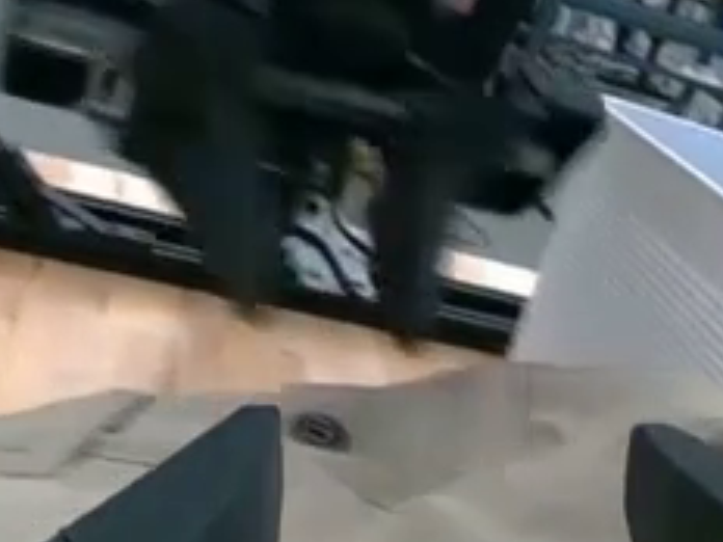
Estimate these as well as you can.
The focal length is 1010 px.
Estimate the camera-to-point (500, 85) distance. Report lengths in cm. 31.2 cm or so.
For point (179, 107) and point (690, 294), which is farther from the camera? Point (690, 294) is further away.
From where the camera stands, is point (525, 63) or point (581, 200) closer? Point (525, 63) is nearer.
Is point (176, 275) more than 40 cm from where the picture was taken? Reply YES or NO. YES
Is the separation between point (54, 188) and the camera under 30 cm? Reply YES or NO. NO
